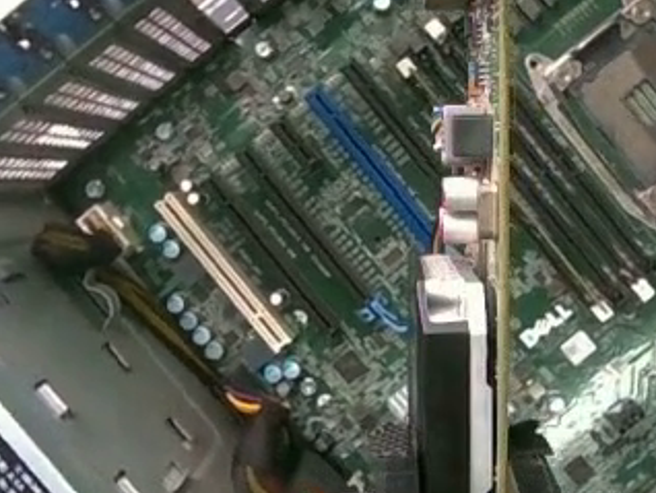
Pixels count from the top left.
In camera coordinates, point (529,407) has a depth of 14.8 inches.
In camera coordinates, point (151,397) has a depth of 13.0 inches.
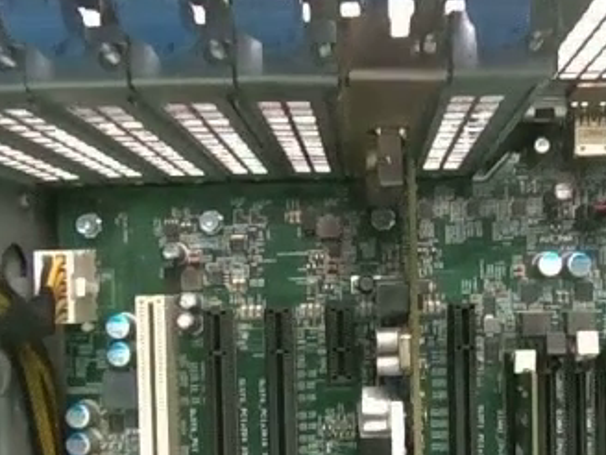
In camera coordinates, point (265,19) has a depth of 5.4 inches.
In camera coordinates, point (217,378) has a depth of 9.7 inches.
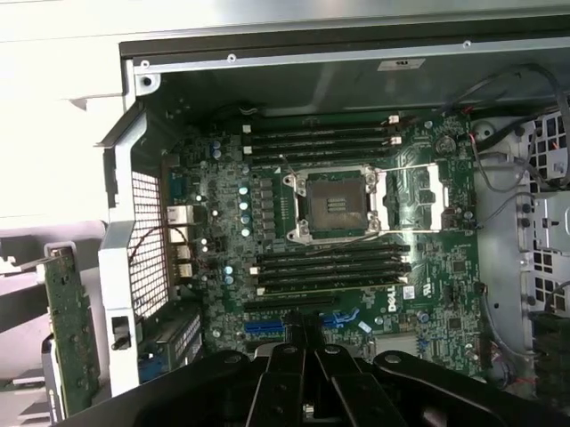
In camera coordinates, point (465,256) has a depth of 14.1 inches.
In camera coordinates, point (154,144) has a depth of 10.1 inches.
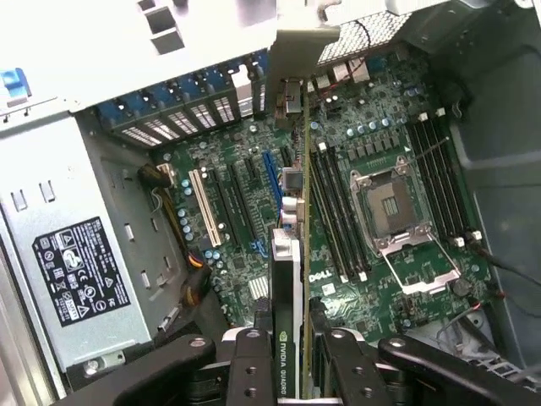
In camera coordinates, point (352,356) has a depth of 3.6 inches.
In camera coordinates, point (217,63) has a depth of 8.7 inches.
